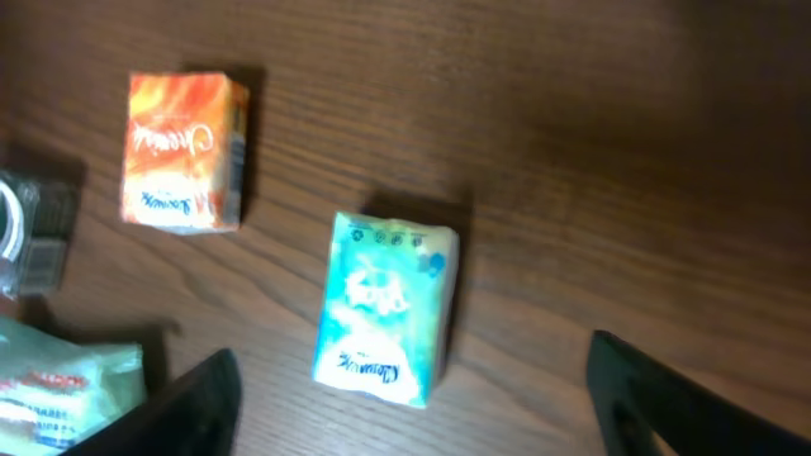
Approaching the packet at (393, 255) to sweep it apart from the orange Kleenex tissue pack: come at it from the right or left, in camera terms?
left
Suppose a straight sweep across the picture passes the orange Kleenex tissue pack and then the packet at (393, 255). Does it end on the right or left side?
right
